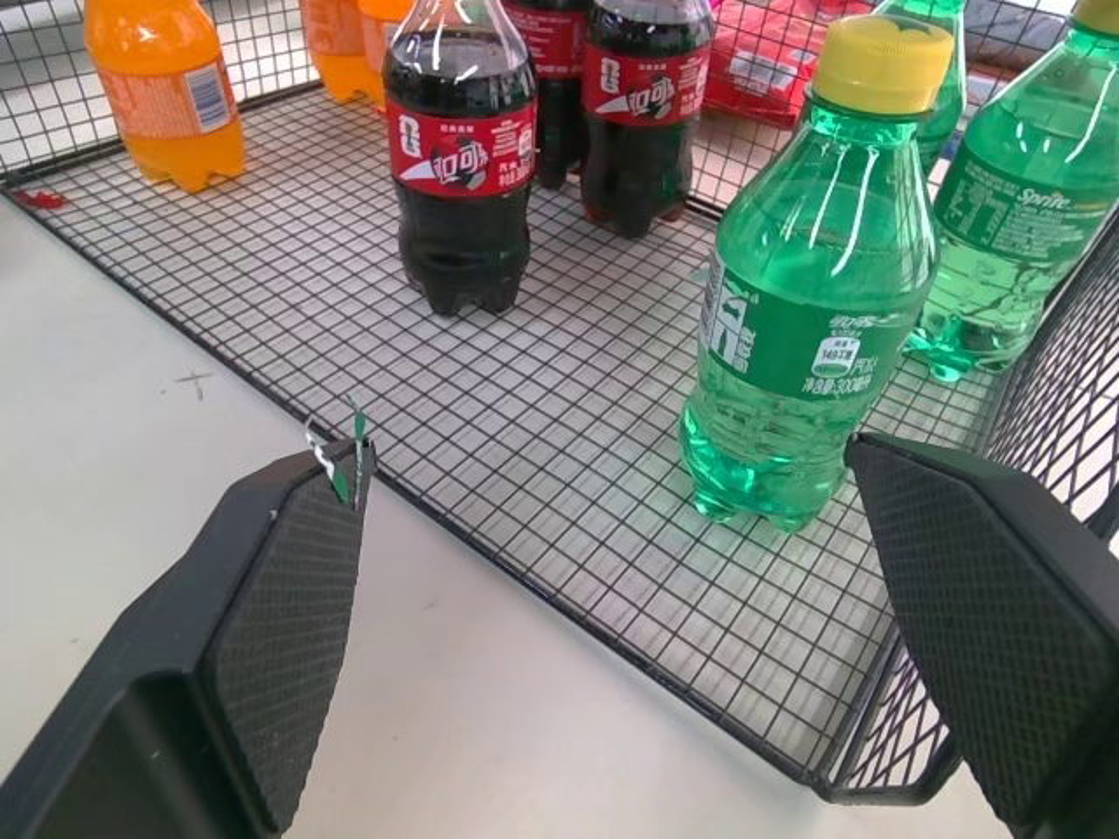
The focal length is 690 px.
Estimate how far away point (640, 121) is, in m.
0.338
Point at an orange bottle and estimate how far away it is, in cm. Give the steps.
Pixel: (152, 51)
Opposite edges: (111, 104), (227, 71)
Apparent size = √((227 - 111)² + (104 - 71)²) = 121 px
True size ≈ 6.1 cm
Depth = focal length × true size / apparent size = 690 × 6.1 / 121 = 34.8 cm
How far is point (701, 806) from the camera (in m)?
0.193
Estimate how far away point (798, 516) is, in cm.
24.9
